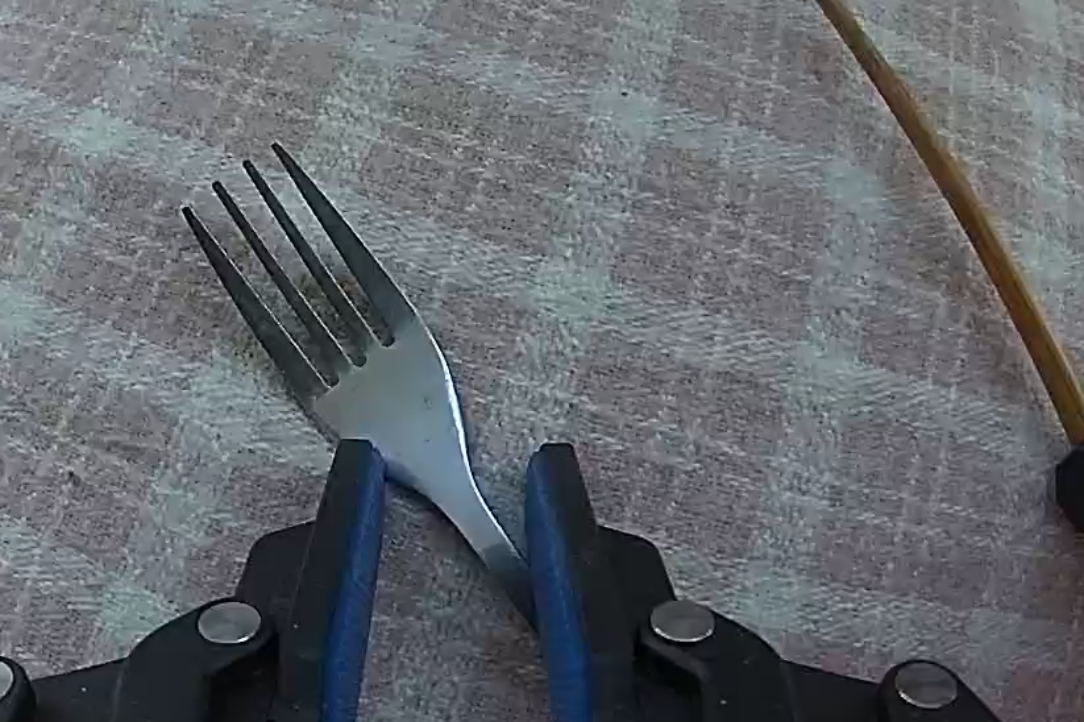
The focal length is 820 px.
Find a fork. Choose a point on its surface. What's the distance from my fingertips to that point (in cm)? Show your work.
Where the fingertips would meet: at (443, 476), depth: about 13.1 cm
Fork: at (379, 385), depth: about 12.8 cm
Ahead = object depth - fingertip depth = 12.8 - 13.1 = -0.3 cm
Right of the fingertips: about -1.0 cm
Down from the fingertips: about -1.6 cm
Straight-line distance = sqrt(ahead^2 + right^2 + down^2) = sqrt((-0.3)^2 + (-1.0)^2 + (-1.6)^2) = 1.9 cm
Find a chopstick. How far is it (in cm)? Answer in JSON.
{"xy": [929, 141], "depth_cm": 13.6}
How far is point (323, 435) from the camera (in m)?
0.128
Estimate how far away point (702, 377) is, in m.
0.129
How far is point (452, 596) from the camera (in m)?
0.117
